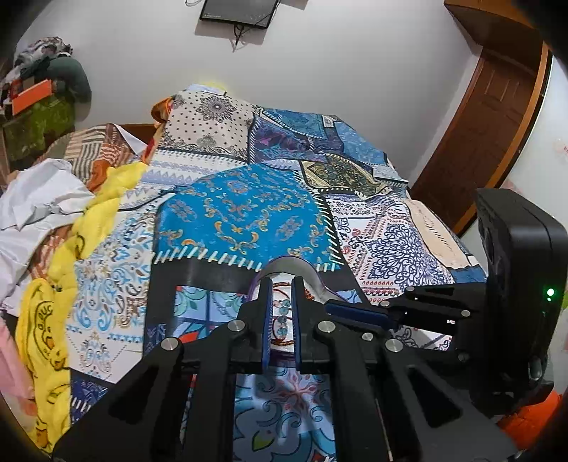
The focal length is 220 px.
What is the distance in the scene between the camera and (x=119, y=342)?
0.447ft

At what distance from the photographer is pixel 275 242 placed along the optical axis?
0.25m

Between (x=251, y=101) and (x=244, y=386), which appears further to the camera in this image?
(x=251, y=101)

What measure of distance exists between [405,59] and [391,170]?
1304 mm

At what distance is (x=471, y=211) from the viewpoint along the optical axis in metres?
0.96

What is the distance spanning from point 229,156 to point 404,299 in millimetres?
447

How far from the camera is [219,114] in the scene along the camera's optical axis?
471mm

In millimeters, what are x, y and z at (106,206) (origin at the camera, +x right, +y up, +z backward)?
(-280, 36, -256)

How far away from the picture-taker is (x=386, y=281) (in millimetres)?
220

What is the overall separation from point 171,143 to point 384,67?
1594 millimetres

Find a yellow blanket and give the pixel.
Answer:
[53,320]

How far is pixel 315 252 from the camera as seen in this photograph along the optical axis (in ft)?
0.86

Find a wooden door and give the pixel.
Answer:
(490, 117)

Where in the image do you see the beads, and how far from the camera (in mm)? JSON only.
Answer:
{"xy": [282, 313], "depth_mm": 170}

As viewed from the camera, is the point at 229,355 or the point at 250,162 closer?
the point at 229,355

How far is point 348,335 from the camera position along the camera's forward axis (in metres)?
0.07

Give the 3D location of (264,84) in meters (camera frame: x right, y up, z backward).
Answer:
(-0.128, 0.920, -1.162)

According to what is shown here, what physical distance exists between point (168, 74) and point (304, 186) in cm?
125.8

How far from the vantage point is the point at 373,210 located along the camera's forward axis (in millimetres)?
342

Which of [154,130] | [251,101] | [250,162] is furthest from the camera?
[251,101]
